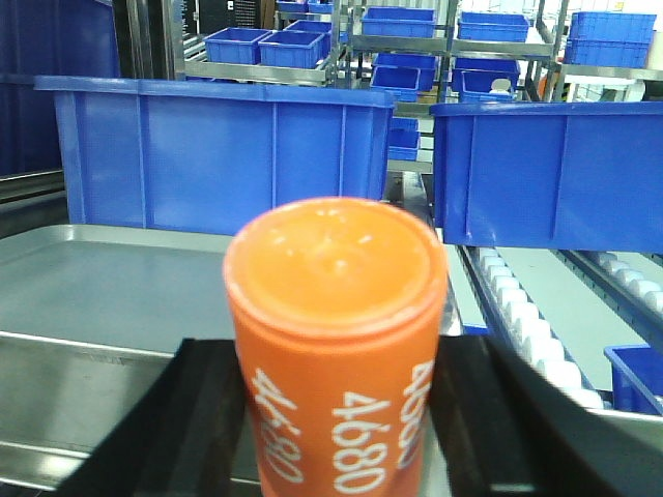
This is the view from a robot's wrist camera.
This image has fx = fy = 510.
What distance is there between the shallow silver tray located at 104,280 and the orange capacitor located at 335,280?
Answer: roughly 0.387 m
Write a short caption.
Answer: An orange cylinder with white numbers is seen up close in front of blue bins and metal shelving.
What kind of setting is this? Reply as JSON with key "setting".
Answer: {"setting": "industrial workspace or warehouse"}
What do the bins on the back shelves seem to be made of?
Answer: blue plastic
